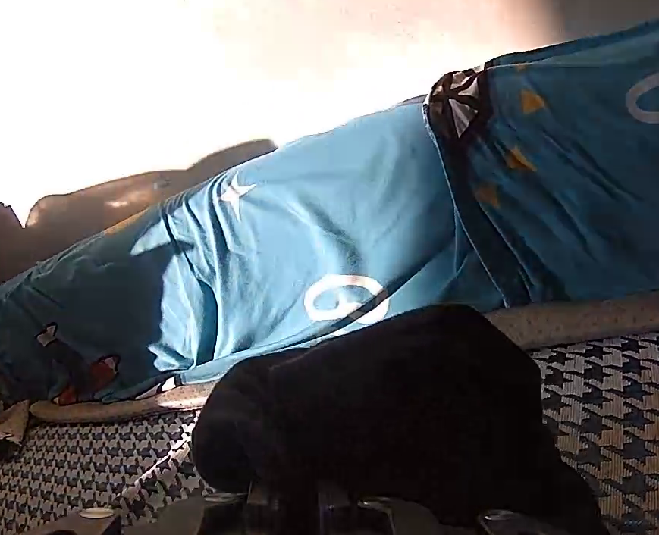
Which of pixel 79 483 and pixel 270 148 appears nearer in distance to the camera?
pixel 79 483

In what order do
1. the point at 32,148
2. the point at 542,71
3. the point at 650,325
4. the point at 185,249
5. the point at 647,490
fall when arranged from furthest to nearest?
1. the point at 32,148
2. the point at 185,249
3. the point at 542,71
4. the point at 650,325
5. the point at 647,490

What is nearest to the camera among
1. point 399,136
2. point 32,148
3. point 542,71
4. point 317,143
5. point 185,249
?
point 542,71

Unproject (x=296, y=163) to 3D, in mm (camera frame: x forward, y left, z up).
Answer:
(457, 26, 85)

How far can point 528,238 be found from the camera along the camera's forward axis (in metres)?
0.375

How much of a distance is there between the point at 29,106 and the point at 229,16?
1.016 ft

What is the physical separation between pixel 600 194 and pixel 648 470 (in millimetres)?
187

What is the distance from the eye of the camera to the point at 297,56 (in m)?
0.488

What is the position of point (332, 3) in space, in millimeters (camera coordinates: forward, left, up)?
(456, -6, 231)

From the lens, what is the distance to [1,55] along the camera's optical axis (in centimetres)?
59.8

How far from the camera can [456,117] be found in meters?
0.382

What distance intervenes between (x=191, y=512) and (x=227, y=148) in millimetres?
505

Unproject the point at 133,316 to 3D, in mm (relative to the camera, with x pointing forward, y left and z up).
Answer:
(565, 204, -48)

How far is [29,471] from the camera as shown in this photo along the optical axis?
0.517 m

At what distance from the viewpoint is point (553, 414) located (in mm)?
300

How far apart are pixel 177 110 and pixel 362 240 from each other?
26.0cm

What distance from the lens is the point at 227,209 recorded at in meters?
0.489

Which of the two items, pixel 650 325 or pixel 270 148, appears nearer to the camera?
pixel 650 325

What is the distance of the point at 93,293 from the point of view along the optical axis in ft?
1.918

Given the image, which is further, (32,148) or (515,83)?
(32,148)

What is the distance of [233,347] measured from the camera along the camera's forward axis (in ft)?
1.684

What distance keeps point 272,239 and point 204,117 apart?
170 millimetres

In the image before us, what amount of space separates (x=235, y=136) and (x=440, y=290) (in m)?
0.266
